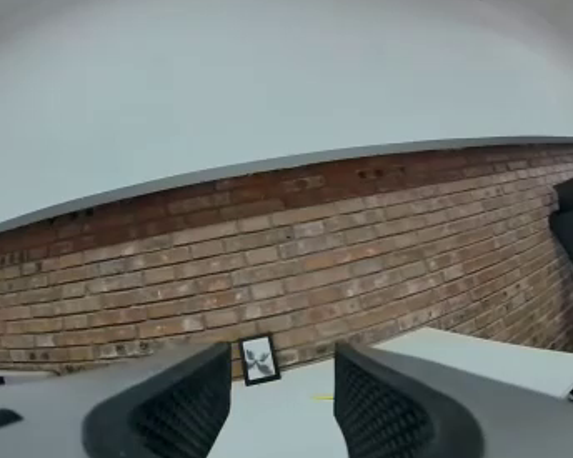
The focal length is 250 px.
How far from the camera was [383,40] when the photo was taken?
0.983 metres

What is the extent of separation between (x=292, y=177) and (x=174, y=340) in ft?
2.333

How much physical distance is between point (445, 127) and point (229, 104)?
2.808 feet

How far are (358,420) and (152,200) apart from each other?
95.2cm

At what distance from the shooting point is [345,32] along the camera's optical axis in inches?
38.19

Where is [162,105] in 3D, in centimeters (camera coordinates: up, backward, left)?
(44.4, -79.4, 44.5)

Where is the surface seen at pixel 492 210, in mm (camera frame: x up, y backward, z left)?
(83, -983, -957)

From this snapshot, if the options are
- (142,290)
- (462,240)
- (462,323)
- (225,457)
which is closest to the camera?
(225,457)

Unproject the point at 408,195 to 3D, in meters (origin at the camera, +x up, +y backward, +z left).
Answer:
(0.134, -0.955, -0.495)

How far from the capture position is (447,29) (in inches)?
42.93

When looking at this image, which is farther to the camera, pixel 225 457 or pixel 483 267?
pixel 483 267

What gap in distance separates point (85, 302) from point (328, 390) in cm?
86.5

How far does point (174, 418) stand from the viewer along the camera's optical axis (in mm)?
68

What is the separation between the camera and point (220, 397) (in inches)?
3.91

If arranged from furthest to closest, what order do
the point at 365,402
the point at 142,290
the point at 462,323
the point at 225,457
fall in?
the point at 462,323, the point at 142,290, the point at 225,457, the point at 365,402

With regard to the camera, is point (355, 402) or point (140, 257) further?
point (140, 257)

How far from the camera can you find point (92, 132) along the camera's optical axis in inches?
29.44

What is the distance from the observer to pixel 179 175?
74.8 cm

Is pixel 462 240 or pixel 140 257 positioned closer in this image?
pixel 140 257

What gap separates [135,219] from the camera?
0.838 meters

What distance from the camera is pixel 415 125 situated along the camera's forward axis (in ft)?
2.865

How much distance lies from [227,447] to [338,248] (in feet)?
2.205

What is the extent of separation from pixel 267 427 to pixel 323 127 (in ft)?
2.868
